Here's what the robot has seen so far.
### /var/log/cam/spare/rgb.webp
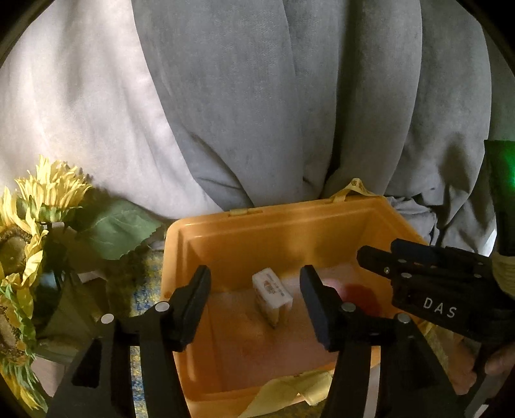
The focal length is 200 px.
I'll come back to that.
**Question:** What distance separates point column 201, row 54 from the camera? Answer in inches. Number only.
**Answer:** 4.7

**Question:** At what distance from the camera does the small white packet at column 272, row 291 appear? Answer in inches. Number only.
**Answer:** 8.1

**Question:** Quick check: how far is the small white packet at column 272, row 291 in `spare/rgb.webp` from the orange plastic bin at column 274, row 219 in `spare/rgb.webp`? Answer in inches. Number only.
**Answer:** 3.2

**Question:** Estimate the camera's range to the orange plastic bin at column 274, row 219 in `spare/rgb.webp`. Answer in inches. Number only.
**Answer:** 8.9

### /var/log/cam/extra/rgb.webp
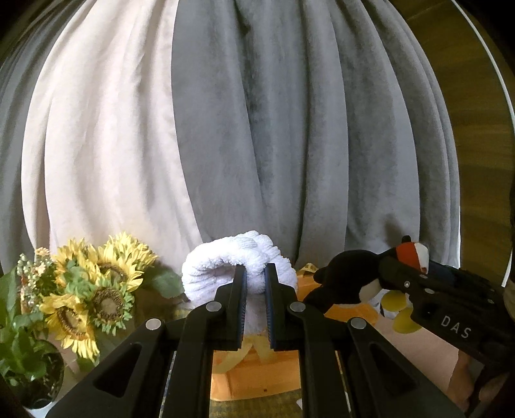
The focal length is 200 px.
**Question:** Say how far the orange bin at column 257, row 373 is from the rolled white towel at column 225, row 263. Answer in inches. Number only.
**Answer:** 8.8

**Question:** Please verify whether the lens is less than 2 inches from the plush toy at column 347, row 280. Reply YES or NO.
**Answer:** NO

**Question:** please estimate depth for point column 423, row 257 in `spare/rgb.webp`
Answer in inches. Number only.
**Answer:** 5.2

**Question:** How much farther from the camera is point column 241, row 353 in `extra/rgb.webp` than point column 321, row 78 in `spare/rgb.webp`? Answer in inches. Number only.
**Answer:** 1.7

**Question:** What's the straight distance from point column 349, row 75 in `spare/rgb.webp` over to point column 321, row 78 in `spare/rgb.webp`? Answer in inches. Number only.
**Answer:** 2.0

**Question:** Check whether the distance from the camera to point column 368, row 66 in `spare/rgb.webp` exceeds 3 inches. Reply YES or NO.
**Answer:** YES

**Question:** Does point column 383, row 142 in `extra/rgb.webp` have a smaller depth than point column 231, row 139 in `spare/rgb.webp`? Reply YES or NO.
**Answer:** NO

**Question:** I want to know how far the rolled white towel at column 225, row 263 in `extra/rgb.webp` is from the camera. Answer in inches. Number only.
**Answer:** 4.9

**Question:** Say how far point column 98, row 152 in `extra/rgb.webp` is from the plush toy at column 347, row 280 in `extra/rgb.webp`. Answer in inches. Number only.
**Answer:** 18.1

